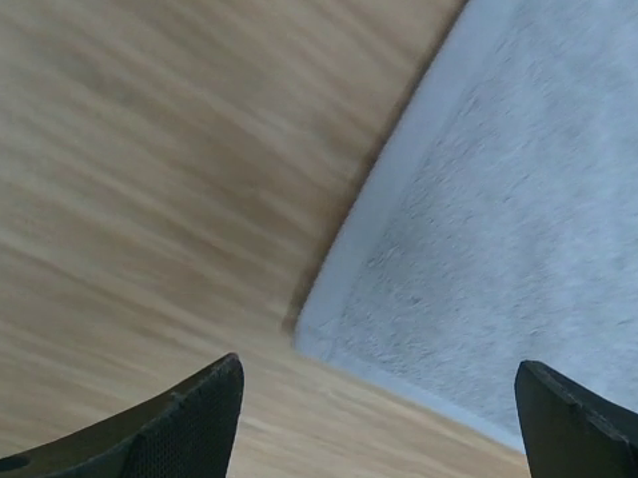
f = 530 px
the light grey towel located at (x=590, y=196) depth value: 20.0 cm
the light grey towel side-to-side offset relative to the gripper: 7.9 cm to the right
